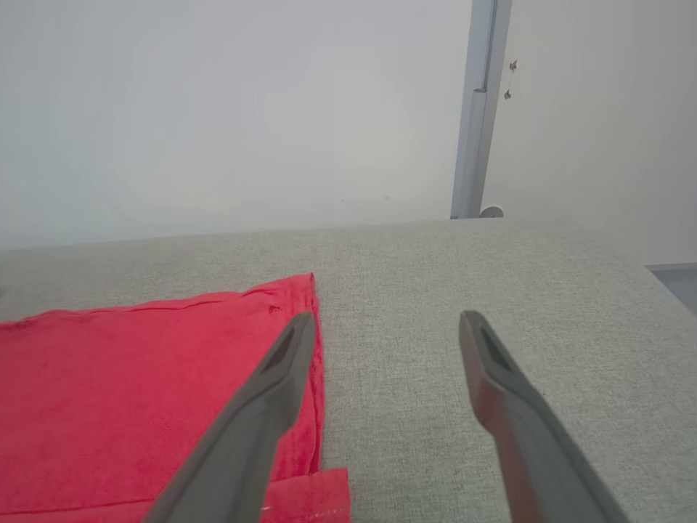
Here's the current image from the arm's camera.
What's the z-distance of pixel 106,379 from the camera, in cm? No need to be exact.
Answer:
25 cm
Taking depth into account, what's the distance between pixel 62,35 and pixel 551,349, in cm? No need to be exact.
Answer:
61 cm
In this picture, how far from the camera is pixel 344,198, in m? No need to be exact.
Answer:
0.59 m
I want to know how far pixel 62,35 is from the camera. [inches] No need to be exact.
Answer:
17 in
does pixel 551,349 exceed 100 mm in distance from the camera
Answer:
yes
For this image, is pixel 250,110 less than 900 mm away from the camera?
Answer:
yes
